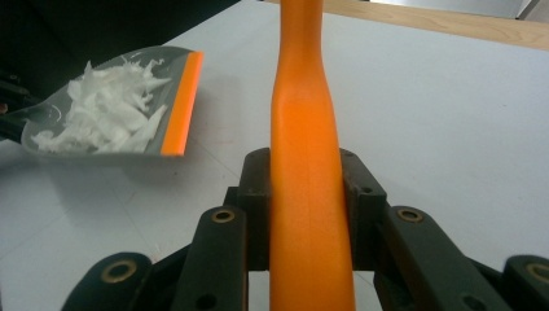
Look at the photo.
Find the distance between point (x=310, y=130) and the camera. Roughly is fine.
Around 0.10 m.
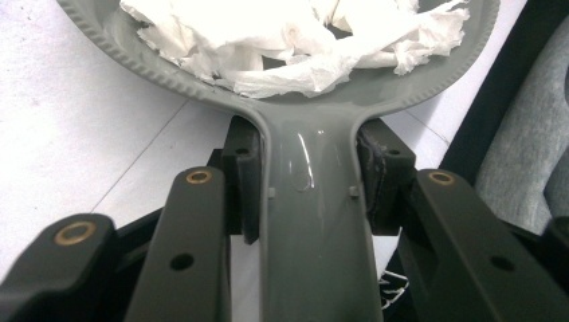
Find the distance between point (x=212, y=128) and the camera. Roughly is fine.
Around 0.12 m.
